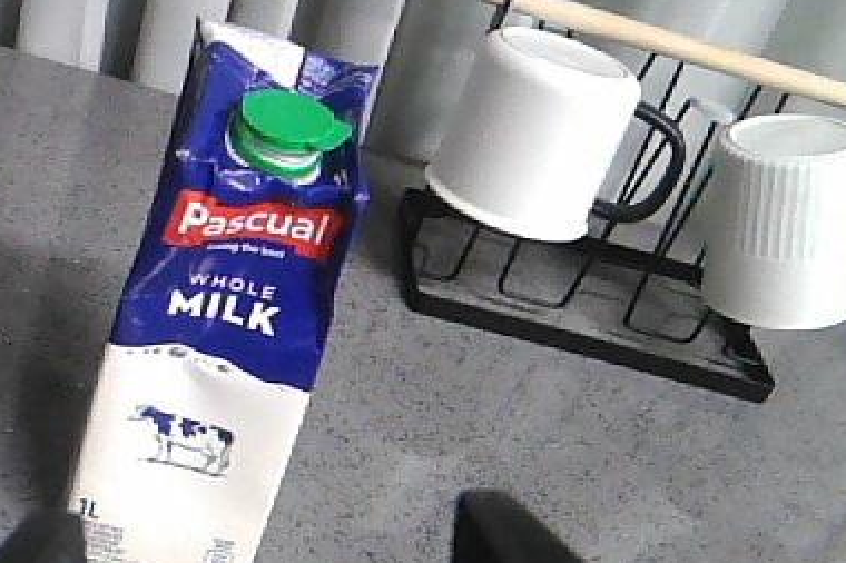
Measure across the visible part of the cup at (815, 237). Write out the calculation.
Actual size ≈ 11.4 cm
Edge pixels: (815, 116), (815, 328)
Size in the image = 328 − 116 = 212 px
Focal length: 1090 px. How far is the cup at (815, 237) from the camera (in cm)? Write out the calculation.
Distance from the camera = focal length × actual size / size in the image = 1090 × 11.4 / 212 = 58.6 cm
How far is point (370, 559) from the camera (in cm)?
46.4
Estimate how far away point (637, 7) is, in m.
0.764
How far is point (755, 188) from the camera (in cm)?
57.7
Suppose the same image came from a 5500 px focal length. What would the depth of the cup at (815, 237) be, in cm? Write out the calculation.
Distance from the camera = focal length × actual size / size in the image = 5500 × 11.4 / 212 = 295.8 cm
